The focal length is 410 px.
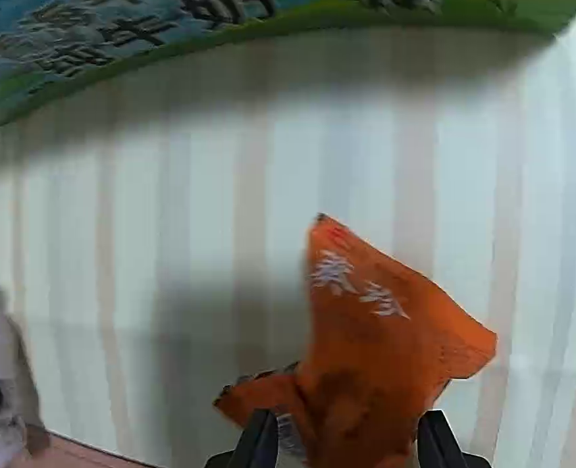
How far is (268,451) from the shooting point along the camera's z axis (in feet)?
0.310

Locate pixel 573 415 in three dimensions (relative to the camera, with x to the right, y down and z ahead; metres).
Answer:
(0.121, 0.073, 0.129)

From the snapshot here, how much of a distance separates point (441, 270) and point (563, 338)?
0.060 m

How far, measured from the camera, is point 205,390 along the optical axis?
0.175 m

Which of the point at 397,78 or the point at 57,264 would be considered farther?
the point at 57,264

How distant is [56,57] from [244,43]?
90 millimetres

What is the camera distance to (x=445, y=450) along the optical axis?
0.080 metres

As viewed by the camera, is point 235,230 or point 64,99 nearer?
point 235,230

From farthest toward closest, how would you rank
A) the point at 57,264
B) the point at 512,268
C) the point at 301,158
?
the point at 57,264
the point at 301,158
the point at 512,268

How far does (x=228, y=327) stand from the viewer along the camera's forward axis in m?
0.171

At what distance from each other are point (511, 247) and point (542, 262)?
14mm

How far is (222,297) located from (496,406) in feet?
0.410

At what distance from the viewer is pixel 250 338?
16.8 centimetres

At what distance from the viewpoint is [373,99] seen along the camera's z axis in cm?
15.5

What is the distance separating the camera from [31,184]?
8.25 inches

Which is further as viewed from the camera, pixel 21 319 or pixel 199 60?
pixel 21 319

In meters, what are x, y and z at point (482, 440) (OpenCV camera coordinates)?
(0.081, 0.085, 0.140)

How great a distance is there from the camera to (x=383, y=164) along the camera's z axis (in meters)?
0.154

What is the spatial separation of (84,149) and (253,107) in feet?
0.319

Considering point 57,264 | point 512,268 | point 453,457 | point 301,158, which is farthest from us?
point 57,264

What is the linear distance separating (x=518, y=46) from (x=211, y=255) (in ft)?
0.520

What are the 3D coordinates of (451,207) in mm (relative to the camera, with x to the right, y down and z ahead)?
(61, -12, 146)

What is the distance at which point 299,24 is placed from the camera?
0.154 metres
